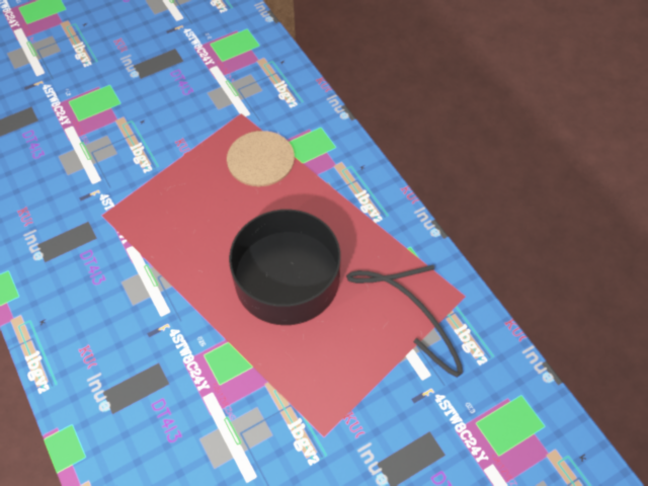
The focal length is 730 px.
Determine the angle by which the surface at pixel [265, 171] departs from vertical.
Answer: Around 90 deg
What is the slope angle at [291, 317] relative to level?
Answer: Around 89 deg
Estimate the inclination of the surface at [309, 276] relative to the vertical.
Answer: Around 90 deg
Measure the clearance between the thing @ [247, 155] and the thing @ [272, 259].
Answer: Around 7.1 centimetres
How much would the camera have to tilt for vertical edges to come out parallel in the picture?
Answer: Around 59 deg
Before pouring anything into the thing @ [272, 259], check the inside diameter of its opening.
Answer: Around 11.9 centimetres
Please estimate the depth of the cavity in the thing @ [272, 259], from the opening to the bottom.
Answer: Around 4.6 centimetres
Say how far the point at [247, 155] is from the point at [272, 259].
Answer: Around 15.8 centimetres
